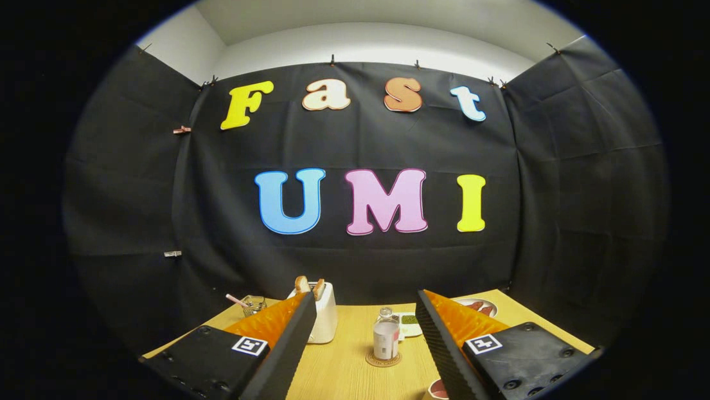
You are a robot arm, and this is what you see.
1. how far away is the toaster at pixel (324, 312) from the camera in this shot
Round it.
The camera is 19 in from the toaster at pixel (324, 312).
2. Find which of the coaster at pixel (383, 364) and the small dish at pixel (410, 328) lies farther from the camera.
Looks like the small dish.
3. Check: the point at (417, 65) nearer than 30 in to camera? Answer yes or no.
No
4. Find the distance between the plate at pixel (485, 304) and the coaster at pixel (383, 364). Round it.
Close to 19 in.
5. depth of the plate at pixel (485, 304)
Round it.
The camera is 23 in from the plate at pixel (485, 304).
6. The point at (383, 78) closer than 79 in to the lens? Answer yes or no.
Yes
7. Estimate how far from the lens the point at (239, 171) is. Round it.
About 33 in.
8. How far from the camera would you say the point at (304, 216) is? Round it.
Looks like 33 in.
